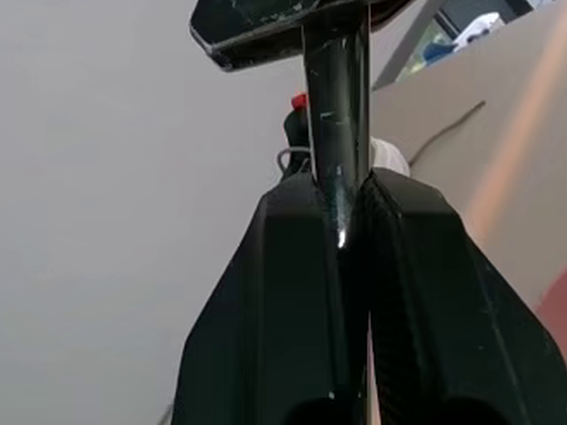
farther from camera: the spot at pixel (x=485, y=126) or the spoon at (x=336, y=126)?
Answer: spot at pixel (x=485, y=126)
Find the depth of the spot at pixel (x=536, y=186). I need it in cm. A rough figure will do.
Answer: 49
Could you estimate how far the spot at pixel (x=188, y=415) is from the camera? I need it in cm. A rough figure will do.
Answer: 6
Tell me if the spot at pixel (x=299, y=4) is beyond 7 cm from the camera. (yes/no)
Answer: Yes.
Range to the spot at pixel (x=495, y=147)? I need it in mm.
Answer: 569
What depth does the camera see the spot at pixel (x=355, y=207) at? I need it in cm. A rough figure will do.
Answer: 9
